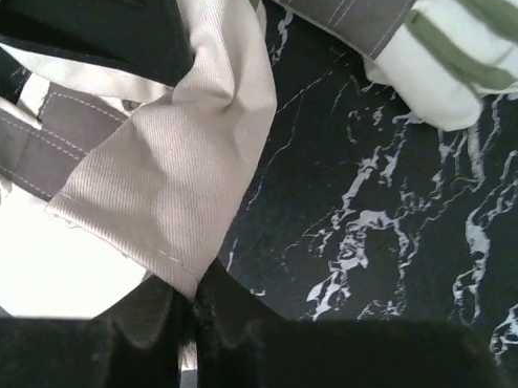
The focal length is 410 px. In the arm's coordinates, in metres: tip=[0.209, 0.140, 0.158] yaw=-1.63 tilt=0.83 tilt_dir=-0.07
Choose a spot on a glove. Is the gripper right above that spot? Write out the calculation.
Glove: at (151, 182)
Where the gripper would land: (192, 216)
Offset right in the picture ~ -0.012 m
Offset up in the picture ~ 0.023 m
Picture right, in the arm's axes = (cos(yaw), sin(yaw)) = (cos(-1.63), sin(-1.63)) = (-0.059, -0.998)
Picture up, in the arm's axes = (-sin(yaw), cos(yaw)) = (0.998, -0.059)
Move = offset right * picture right + offset up * picture up = -0.012 * (-0.059, -0.998) + 0.023 * (0.998, -0.059) = (0.024, 0.011) m
Target = tip + move = (0.209, 0.140) + (0.024, 0.011) = (0.233, 0.151) m
Distance to move = sqrt(0.024**2 + 0.011**2) = 0.026 m
Lined up (within 0.02 m)? 0.026 >= 0.02, so no
